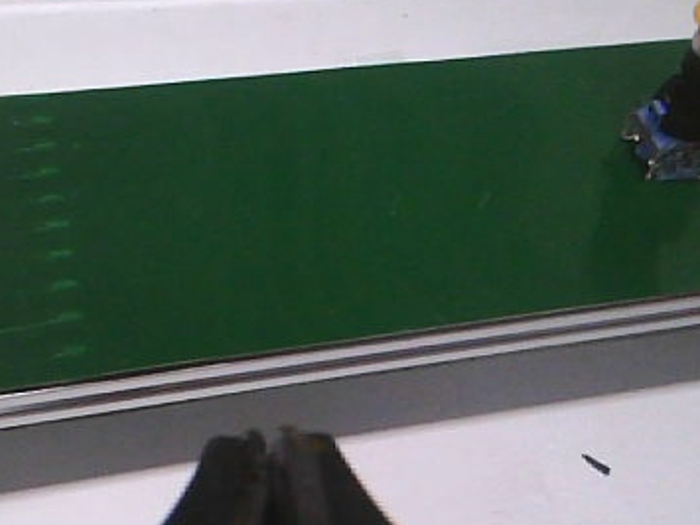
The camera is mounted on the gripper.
The z-distance from the camera to pixel (541, 435) is 16.5 in.
Looking through the camera, pixel (452, 492) is about 15.6 in away.
Between pixel (294, 504) and pixel (555, 336), the one that lies farther from the camera is pixel (555, 336).
The depth of pixel (154, 101) is 16.3 in.
